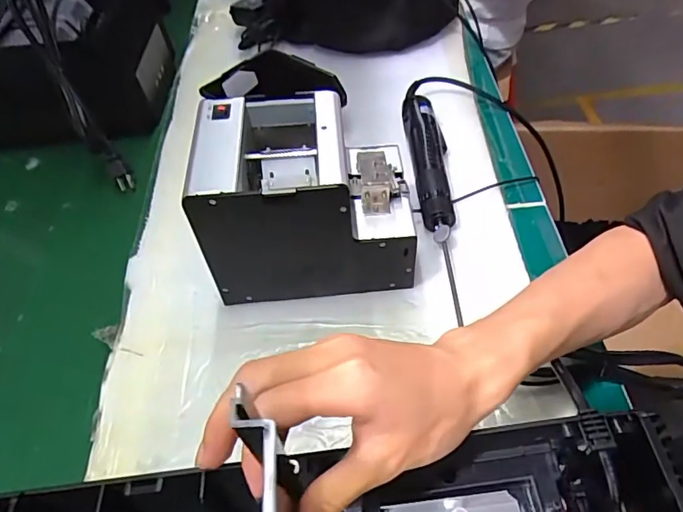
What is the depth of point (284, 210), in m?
0.405
